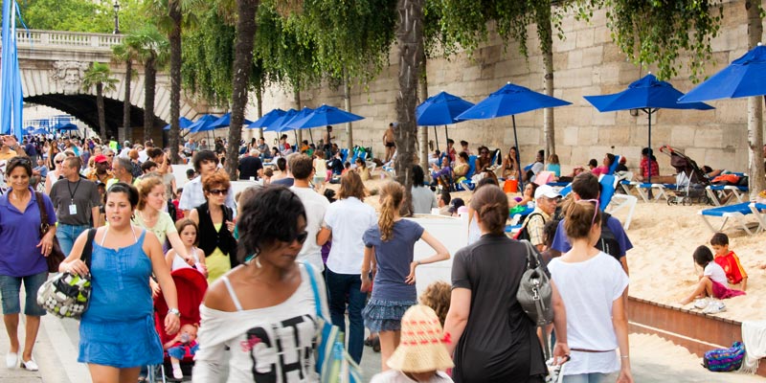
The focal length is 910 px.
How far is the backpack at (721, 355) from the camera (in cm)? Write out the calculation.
Edges: (702, 365), (745, 351)
Physical size ≈ 40.7 cm
Size in the image = √((745 − 702)² + (365 − 351)²) = 45 px
Depth = focal length × physical size / size in the image = 910 × 40.7 / 45 = 823.0 cm
